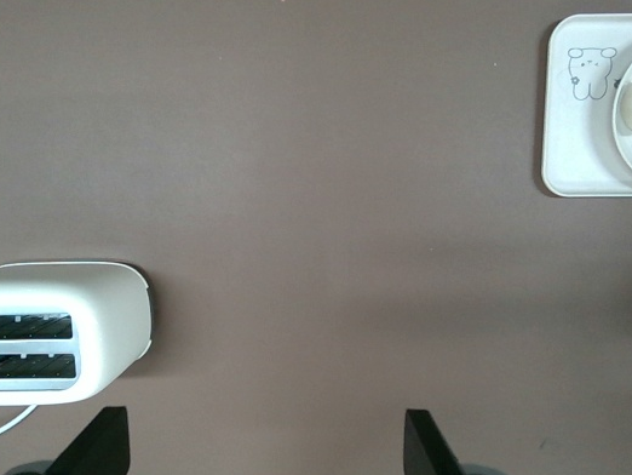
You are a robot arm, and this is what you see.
Distance from camera to the point at (91, 267) minus distance to the point at (46, 291): what is it?
=> 12.3 centimeters.
Compared with the white toaster at pixel (24, 345), is the point at (409, 470) farther from the camera? Write 1 for yes and 0 for no.
=> 0
100 centimeters: is the point at (18, 179) farther than that from the camera? Write 1 for yes and 0 for no.
=> 0
The white toaster at pixel (24, 345) is how far from the point at (97, 91)?
=> 32.5 centimeters.
